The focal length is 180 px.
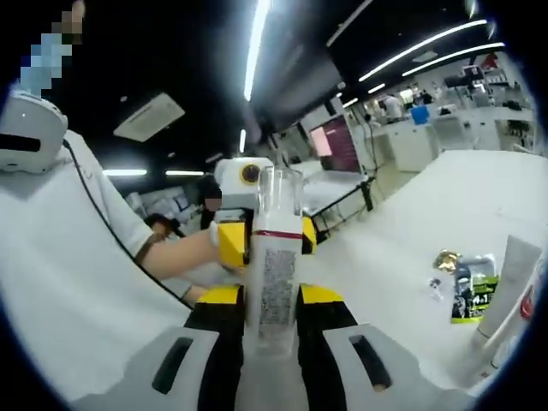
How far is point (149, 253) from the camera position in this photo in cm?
28.4

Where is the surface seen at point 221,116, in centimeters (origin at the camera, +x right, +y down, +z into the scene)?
(-106.8, -192.2, 347.1)

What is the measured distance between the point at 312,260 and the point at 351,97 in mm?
5494

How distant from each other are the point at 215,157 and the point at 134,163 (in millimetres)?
2227

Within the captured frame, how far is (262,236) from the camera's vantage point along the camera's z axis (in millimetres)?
94

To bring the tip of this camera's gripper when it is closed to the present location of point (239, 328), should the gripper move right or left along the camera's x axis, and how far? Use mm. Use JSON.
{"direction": "left", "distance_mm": 25}

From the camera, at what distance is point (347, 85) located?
0.372 metres

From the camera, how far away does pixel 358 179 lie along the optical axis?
0.600 m

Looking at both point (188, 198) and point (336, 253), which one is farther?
point (188, 198)

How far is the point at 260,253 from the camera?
93mm

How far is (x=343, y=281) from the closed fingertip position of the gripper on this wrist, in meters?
0.340

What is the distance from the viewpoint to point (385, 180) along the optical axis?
8.316 feet

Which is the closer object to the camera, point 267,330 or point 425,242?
point 267,330

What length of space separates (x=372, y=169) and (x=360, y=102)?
2.593 meters

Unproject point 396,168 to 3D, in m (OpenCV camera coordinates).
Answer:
(2.245, -0.676, 2.622)

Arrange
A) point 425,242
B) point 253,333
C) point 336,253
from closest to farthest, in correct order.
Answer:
point 253,333, point 425,242, point 336,253

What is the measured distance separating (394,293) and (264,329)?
33.7cm

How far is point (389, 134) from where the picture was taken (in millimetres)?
2315

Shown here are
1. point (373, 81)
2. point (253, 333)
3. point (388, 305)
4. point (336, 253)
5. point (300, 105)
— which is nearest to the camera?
point (253, 333)

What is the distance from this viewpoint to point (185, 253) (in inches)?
11.58

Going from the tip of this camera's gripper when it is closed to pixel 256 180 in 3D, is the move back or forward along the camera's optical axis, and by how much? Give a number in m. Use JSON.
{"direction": "forward", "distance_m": 0.085}

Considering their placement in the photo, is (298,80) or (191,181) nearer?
(298,80)

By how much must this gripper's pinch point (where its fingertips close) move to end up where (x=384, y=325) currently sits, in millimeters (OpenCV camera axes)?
(192, 160, 97)

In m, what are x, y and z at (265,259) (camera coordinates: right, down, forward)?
(-0.003, 0.028, 0.092)

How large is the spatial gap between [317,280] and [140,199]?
542.4cm

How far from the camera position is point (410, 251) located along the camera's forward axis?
0.343 meters

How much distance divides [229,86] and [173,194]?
3539 mm
